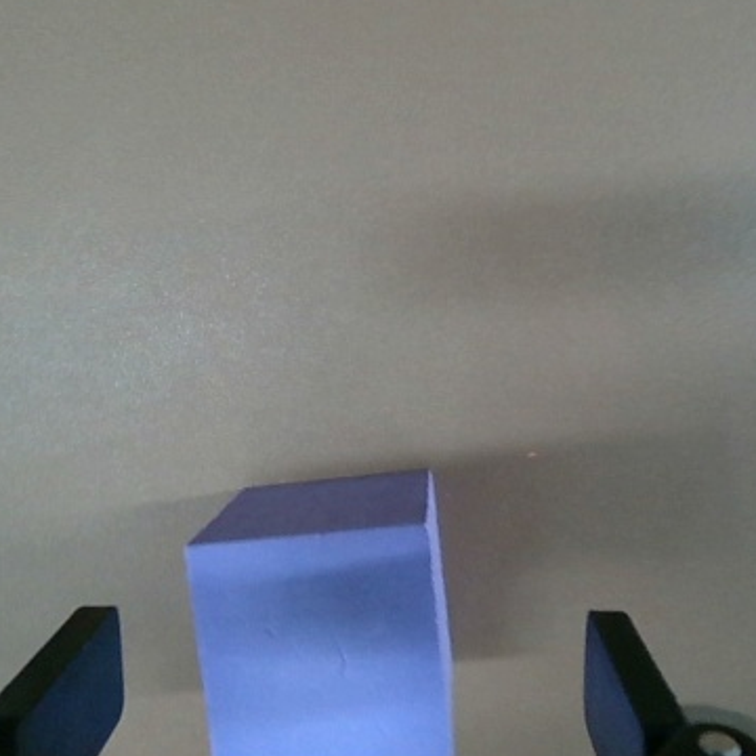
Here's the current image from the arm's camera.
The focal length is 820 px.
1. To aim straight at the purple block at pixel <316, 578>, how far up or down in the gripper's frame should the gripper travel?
0.6 centimetres up.
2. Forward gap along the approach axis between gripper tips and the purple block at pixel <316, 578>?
2.9 centimetres in the pointing direction.
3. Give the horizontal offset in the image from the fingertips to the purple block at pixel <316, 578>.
Just about 1.0 centimetres left.
